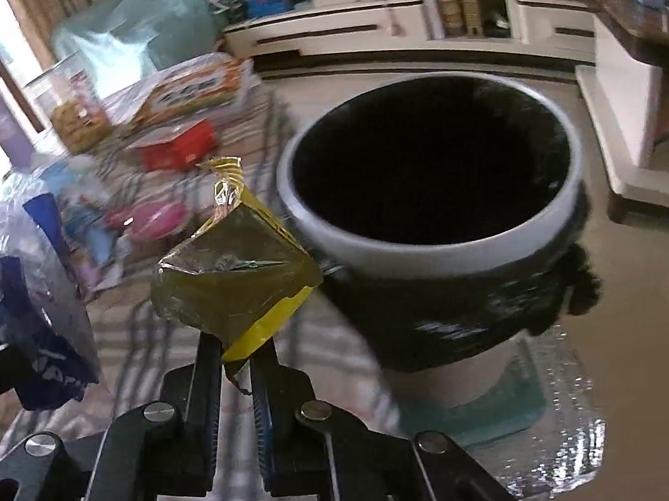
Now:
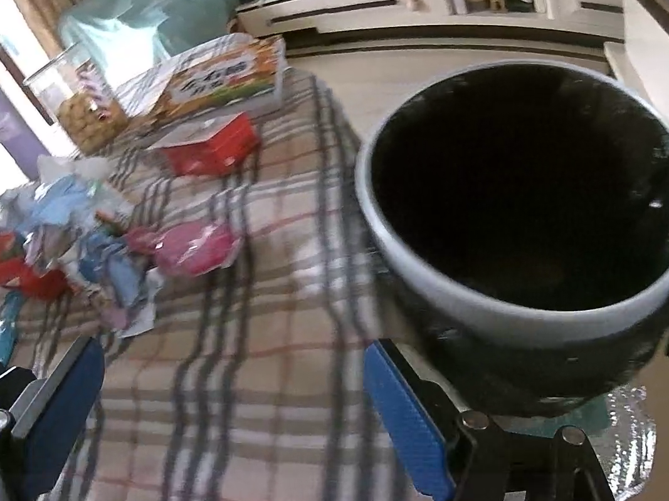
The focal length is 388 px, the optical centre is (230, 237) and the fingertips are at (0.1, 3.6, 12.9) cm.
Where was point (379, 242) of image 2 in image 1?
[286, 207]
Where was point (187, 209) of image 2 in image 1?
[153, 195]
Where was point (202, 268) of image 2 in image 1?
[158, 234]
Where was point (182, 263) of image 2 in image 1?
[144, 231]
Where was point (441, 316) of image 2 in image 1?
[328, 257]
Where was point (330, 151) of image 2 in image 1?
[271, 149]
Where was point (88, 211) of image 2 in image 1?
[74, 191]
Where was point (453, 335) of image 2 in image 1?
[338, 271]
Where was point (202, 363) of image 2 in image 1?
[152, 302]
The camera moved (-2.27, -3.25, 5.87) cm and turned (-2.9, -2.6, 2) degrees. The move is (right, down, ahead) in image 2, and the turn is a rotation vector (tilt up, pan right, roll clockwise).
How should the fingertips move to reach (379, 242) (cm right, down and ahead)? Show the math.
In image 1: (286, 207)
Lens distortion: too large to triangulate
Depth by eye: about 16.6 cm
Right of the camera: about 6.7 cm
Down from the camera: about 0.2 cm
Offset = (right, down, depth) - fingertips = (6.7, 0.2, 16.6) - (0.1, 3.6, 12.9) = (6.6, -3.4, 3.7) cm
Between the fingers? no
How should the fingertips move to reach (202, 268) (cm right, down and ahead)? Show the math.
In image 1: (158, 234)
Lens distortion: small
With the camera's turn undone = (158, 234) rotated by (2.9, 2.6, -2) degrees = (176, 217)
Shift in y = 217 - 268 = -51 px
Pixels from centre = 217 - 237 = -20 px
Depth = (focal length * move down - pixels from centre * move ahead) / shift = (388 * (-3.25) - (-20) * 5.87) / (-51) = (-1261 - (-117.4)) / (-51) = -1143.6 / (-51) = 22.4 cm
Right of the camera = (x - centre x) * depth / focal length = (202 - 230) * 22.4 / 388 = -1.6 cm
Down from the camera = (y - centre y) * depth / focal length = (268 - 237) * 22.4 / 388 = 1.8 cm
Offset = (right, down, depth) - fingertips = (-1.6, 1.8, 22.4) - (0.1, 3.6, 12.9) = (-1.7, -1.8, 9.5) cm
Between the fingers? no
